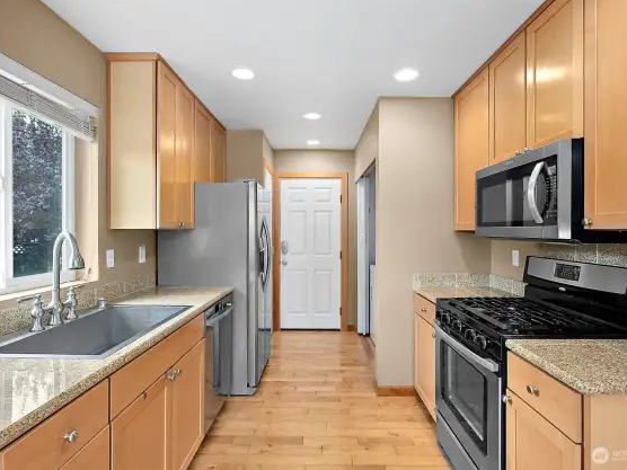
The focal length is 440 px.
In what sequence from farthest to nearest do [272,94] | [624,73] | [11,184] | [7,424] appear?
[272,94] > [11,184] > [624,73] > [7,424]

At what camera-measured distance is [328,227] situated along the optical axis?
18.7ft

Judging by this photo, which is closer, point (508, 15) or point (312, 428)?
point (508, 15)

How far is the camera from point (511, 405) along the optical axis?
1.70m

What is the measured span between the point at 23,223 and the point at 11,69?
706 mm

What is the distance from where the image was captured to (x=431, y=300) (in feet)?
9.40

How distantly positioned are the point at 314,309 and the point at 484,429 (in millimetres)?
3859

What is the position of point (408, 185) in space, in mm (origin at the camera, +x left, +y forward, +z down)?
(-737, 3412, -384)

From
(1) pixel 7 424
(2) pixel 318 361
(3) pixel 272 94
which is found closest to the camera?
(1) pixel 7 424

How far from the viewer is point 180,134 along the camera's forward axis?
10.3ft

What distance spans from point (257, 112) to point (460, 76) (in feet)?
5.75

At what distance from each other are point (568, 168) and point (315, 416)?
2.26m

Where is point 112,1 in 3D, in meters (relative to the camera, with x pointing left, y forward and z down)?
(0.93, 2.05, -1.08)

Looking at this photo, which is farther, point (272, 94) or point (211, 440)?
point (272, 94)

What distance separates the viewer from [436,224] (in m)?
3.41

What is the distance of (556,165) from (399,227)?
1.68 meters

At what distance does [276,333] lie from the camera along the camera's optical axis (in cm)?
557

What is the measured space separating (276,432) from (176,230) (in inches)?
65.1

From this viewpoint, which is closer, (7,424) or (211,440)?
(7,424)

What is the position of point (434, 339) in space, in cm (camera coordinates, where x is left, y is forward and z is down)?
(-76, 277, 66)

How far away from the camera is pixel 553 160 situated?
1.80 meters

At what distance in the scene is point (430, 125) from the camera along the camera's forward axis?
3.42 meters

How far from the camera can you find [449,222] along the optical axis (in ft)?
11.2
